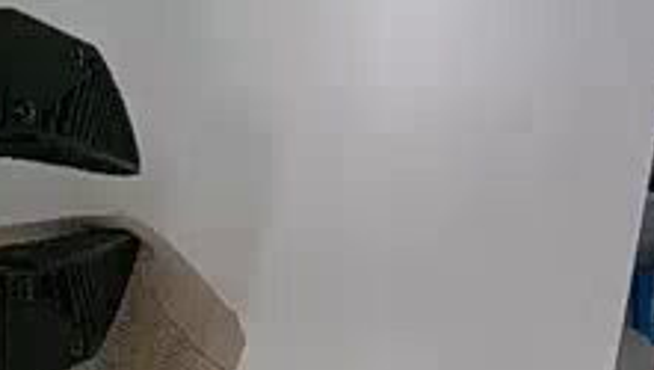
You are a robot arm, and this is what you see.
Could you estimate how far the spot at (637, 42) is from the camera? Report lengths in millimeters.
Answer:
420 mm.
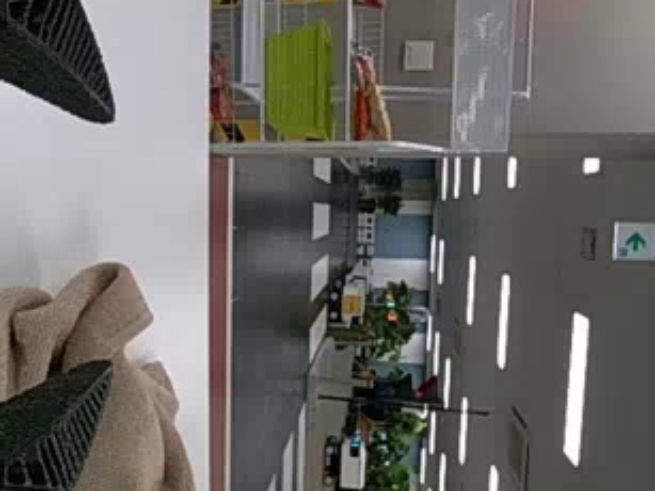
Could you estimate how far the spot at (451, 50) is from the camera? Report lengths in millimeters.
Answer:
2037 mm.
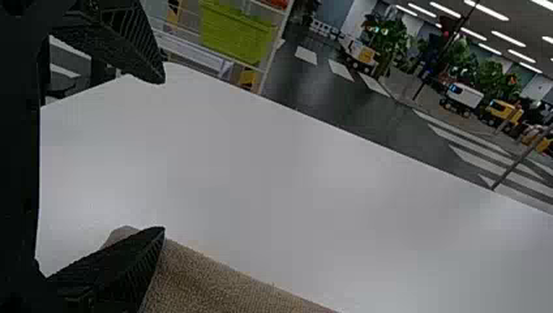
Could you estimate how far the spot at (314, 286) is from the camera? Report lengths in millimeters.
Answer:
224 mm.
